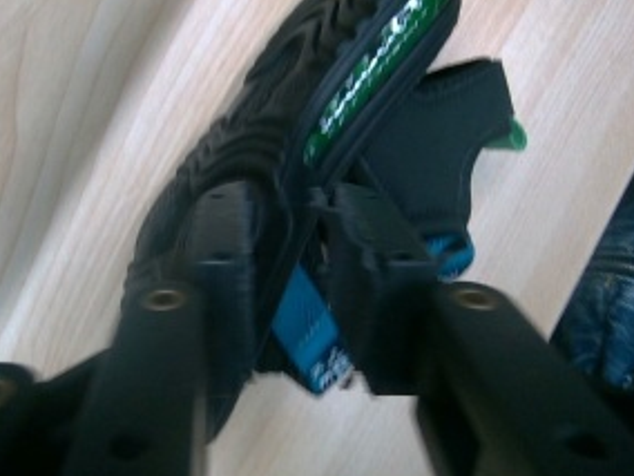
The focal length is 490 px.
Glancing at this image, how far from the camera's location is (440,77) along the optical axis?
177 millimetres

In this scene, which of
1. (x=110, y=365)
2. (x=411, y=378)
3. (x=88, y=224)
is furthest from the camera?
(x=88, y=224)

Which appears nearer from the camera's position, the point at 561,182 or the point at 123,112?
the point at 123,112

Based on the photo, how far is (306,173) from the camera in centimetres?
14.0

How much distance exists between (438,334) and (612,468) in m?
0.03

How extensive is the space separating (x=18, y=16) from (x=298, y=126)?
0.14 meters

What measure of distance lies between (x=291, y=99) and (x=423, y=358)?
0.09m

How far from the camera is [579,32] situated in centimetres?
23.9

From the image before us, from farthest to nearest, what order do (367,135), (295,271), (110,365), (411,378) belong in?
(367,135), (295,271), (411,378), (110,365)

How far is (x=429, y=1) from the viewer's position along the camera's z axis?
0.16 metres

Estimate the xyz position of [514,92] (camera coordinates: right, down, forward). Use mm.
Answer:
(88, -66, 230)

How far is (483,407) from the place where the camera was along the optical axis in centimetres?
6.3

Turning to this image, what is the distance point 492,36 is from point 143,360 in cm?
22.2

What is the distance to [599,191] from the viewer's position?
0.24 m

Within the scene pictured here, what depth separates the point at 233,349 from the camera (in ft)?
0.28

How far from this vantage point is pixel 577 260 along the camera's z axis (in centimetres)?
23.5

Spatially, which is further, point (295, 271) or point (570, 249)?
point (570, 249)

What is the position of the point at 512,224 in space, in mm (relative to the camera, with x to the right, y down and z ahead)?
(86, -6, 229)

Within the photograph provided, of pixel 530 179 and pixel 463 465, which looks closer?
pixel 463 465

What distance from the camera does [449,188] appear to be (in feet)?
0.55

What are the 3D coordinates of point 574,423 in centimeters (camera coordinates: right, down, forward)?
(2.9, 2.1, 5.8)

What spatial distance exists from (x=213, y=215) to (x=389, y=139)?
86 millimetres

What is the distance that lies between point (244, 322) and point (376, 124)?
94mm
